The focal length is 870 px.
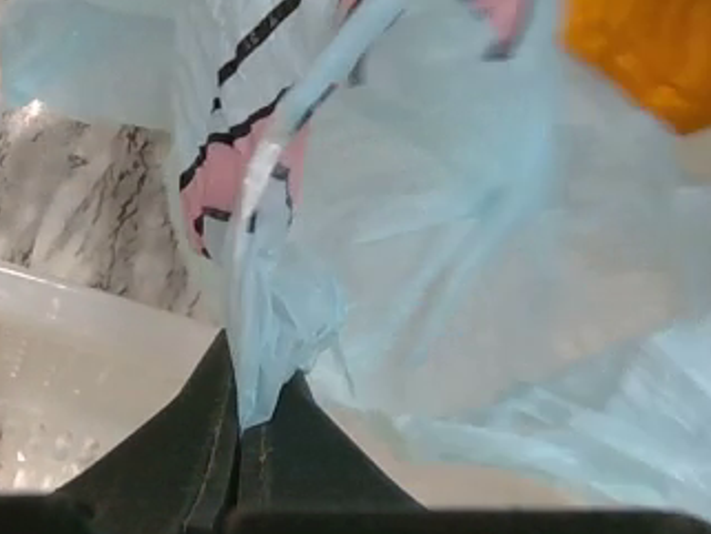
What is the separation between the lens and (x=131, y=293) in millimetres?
310

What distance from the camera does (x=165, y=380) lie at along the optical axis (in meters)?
0.23

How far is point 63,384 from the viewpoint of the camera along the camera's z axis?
11.21 inches

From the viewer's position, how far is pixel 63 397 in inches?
11.64

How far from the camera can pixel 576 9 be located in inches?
9.08

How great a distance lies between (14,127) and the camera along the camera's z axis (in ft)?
0.97

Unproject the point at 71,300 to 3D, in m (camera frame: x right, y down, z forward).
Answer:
(-0.068, 0.008, 0.203)

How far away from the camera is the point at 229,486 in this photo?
3.27 inches

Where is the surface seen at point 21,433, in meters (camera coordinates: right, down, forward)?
(-0.116, 0.058, 0.294)

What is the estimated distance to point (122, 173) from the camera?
30.9 centimetres

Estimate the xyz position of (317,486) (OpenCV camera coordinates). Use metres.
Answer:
(-0.004, 0.020, 0.082)

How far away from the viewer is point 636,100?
9.49 inches
